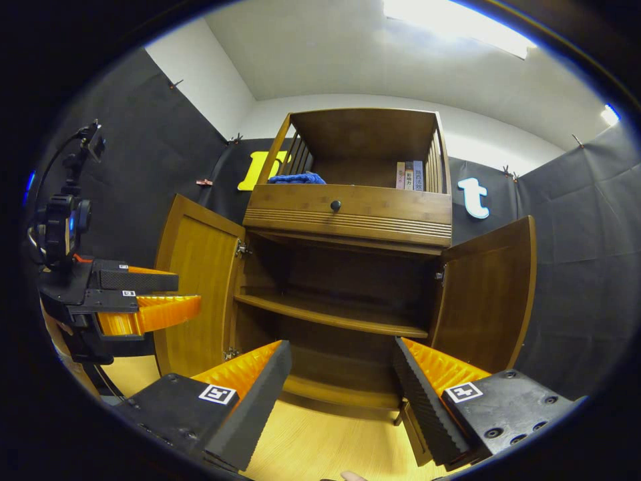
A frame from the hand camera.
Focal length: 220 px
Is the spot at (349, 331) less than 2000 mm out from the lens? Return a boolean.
True
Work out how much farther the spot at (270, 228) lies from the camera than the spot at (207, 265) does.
105 mm.
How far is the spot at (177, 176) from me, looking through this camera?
918 mm.
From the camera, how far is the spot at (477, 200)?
952 mm.
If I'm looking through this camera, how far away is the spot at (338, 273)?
827 mm.
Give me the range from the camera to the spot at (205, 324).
454 mm.
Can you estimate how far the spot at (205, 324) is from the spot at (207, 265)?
175 mm.
